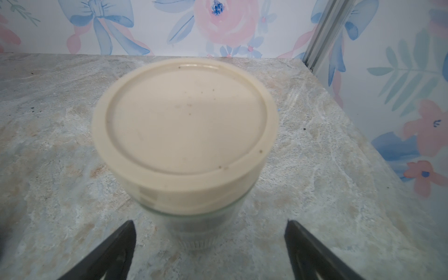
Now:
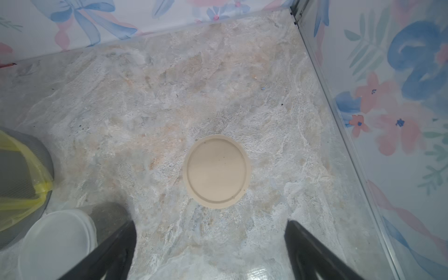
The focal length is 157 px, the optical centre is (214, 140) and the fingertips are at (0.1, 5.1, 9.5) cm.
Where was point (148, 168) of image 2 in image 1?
[88, 174]
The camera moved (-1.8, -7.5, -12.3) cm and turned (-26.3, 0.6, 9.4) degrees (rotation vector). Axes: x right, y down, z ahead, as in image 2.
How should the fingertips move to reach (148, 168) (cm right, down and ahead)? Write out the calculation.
In image 1: (88, 174)
Lens distortion: small
Corrected for the turn = (88, 174) rotated by (26.3, -0.6, -9.4) degrees = (89, 121)
Disparity in x = 89 - 148 = -59 px
Pixels from centre = 89 - 214 = -125 px
Depth = (focal length · move right - pixels from centre · move ahead) / disparity = (157 · (-1.8) - (-125) · (-12.3)) / (-59) = (-282.6 - 1537.5) / (-59) = -1820.1 / (-59) = 30.8 cm
Right of the camera ≈ -13.0 cm
Down from the camera ≈ 5.1 cm
Offset = (right, down, depth) - fingertips = (-13.0, 5.1, 30.8) - (0.1, 5.1, 9.5) = (-13.1, 0.0, 21.3) cm
Between the fingers? no
